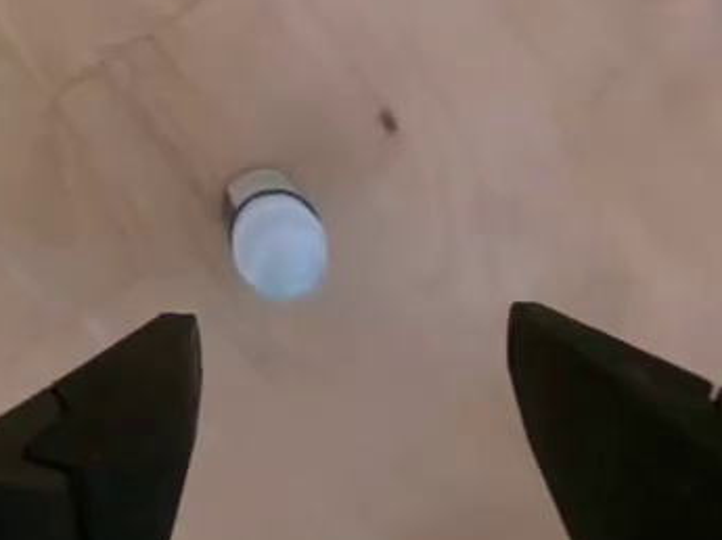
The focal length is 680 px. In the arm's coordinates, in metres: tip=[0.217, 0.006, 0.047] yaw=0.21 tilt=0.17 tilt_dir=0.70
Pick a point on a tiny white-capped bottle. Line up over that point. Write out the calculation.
Tiny white-capped bottle: at (277, 235)
Going straight down, the gripper lands at: (338, 291)
Offset right in the image: about -0.012 m
Offset up in the image: about 0.012 m
Image right, in the arm's axes = (cos(yaw), sin(yaw)) = (cos(0.21), sin(0.21)) = (0.978, 0.208)
Image up, in the arm's axes = (-sin(yaw), cos(yaw)) = (-0.208, 0.978)
Move = offset right * image right + offset up * image up = -0.012 * (0.978, 0.208) + 0.012 * (-0.208, 0.978) = (-0.014, 0.009) m
Target = tip + move = (0.217, 0.006) + (-0.014, 0.009) = (0.203, 0.015) m
Distance to move = sqrt((-0.014)^2 + 0.009^2) = 0.017 m
Already lined up (within 0.02 m)? 0.017 < 0.02, so yes
